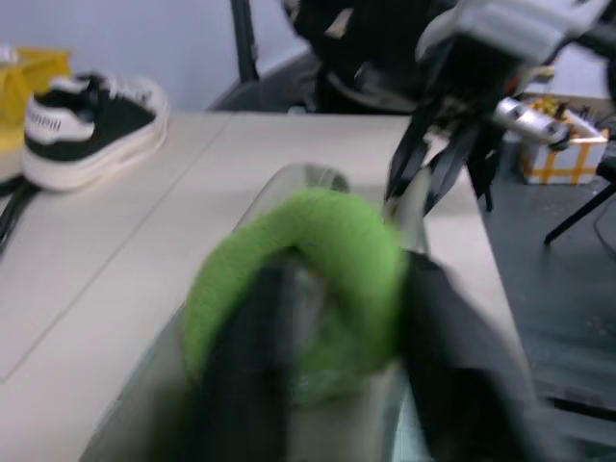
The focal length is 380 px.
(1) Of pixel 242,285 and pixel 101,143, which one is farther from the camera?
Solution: Pixel 101,143
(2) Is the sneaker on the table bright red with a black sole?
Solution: No, the sneaker is black and white with a white sole.
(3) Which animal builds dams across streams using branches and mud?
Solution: Beavers build dams across streams using branches and mud.
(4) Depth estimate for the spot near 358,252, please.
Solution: 8.3 centimetres
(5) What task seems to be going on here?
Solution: A gripper seems to be handling a soft green item at a clear container on a white table.
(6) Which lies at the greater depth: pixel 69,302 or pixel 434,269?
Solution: Pixel 69,302
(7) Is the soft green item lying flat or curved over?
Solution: It is curved over in an arch.
